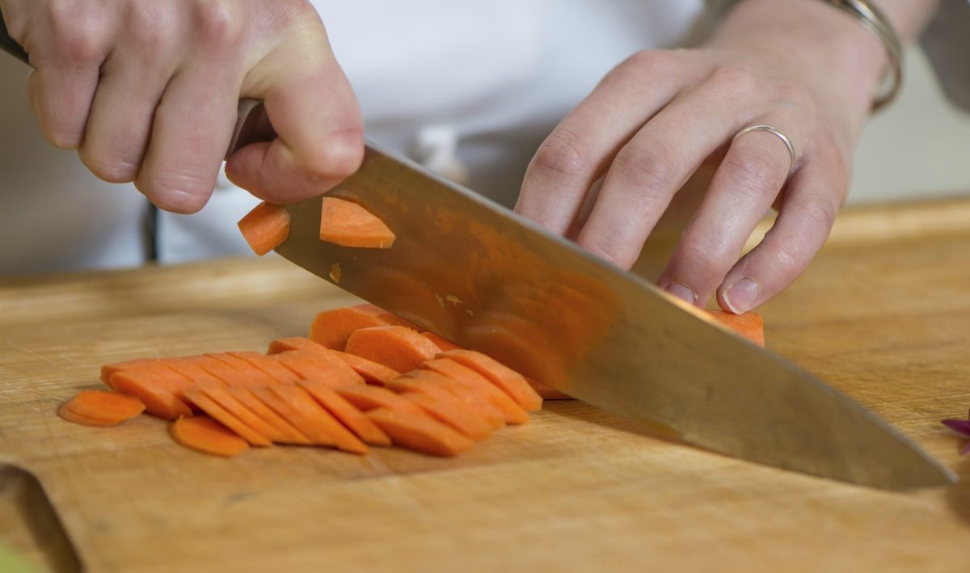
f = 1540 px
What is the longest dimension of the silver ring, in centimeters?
2.0
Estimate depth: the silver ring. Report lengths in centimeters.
54.1
